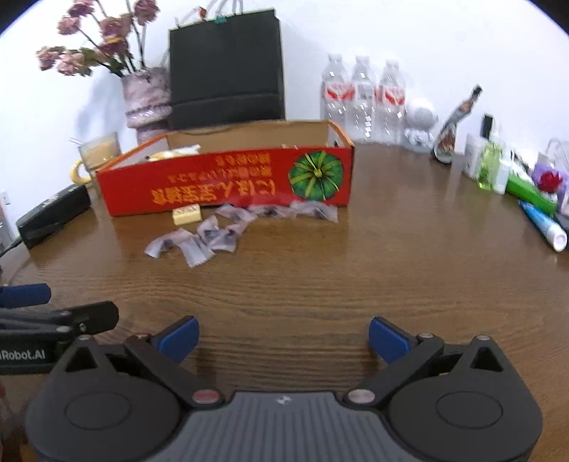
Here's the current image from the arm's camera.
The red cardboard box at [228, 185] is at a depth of 0.282 m.
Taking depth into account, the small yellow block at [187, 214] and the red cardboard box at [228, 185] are 0.056 m apart.
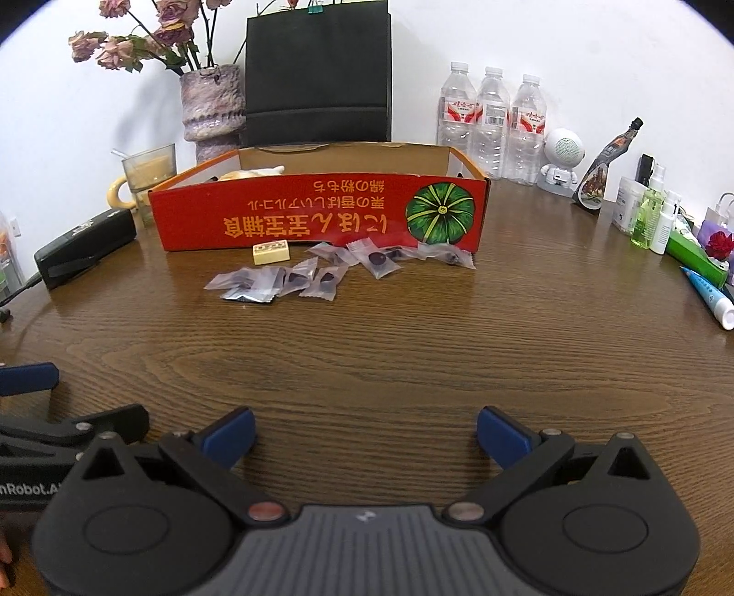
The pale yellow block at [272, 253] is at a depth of 0.278 m.
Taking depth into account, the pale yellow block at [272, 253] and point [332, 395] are 0.159 m apart.
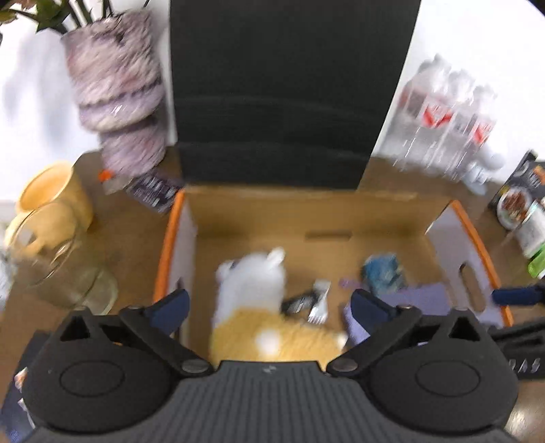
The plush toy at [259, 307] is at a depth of 0.185 m.
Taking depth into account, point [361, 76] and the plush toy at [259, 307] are 0.252 m apart.
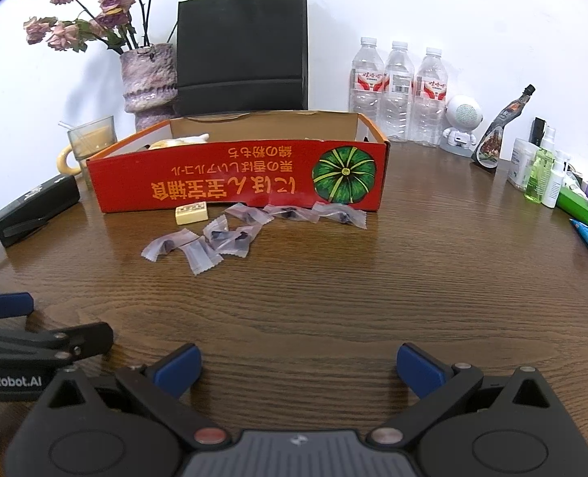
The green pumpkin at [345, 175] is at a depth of 0.272 m.
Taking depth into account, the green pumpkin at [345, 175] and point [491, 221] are 0.181 m apart.
